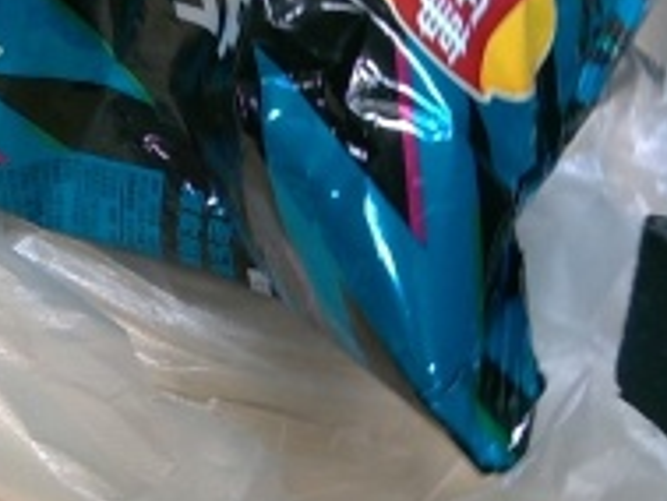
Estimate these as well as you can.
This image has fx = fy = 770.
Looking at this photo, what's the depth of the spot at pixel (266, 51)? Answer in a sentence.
Its depth is about 14.2 cm.
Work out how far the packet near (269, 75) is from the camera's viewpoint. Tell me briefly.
14.4 cm.
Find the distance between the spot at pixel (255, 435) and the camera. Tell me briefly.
Roughly 19.6 cm.
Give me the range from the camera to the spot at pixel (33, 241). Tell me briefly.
Somewhere near 20.5 cm.
